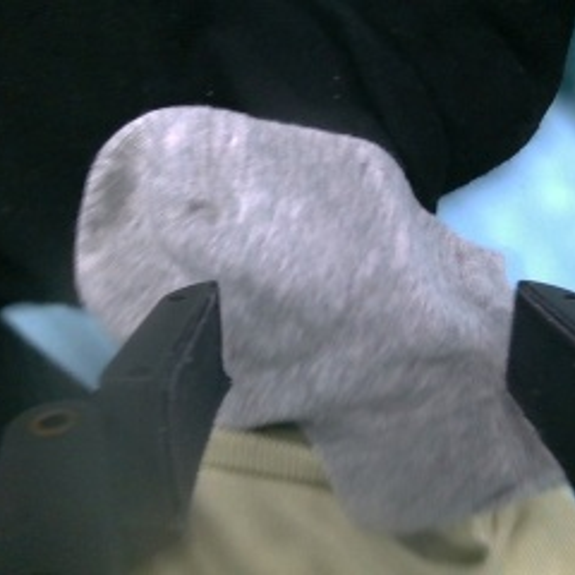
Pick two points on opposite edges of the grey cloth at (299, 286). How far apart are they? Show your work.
Actual span ≈ 11.2 cm
Edges: (120, 132), (537, 491)
Apparent span = √((537 − 120)² + (491 − 132)²) = 550 px
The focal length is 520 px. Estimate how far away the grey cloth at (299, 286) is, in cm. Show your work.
Depth = focal length × actual span / apparent span = 520 × 11.2 / 550 = 10.6 cm
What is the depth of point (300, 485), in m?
0.127
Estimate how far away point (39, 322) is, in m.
0.134
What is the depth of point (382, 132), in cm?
11.9
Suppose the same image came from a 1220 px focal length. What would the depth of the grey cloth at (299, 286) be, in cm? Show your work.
Depth = focal length × actual span / apparent span = 1220 × 11.2 / 550 = 24.8 cm
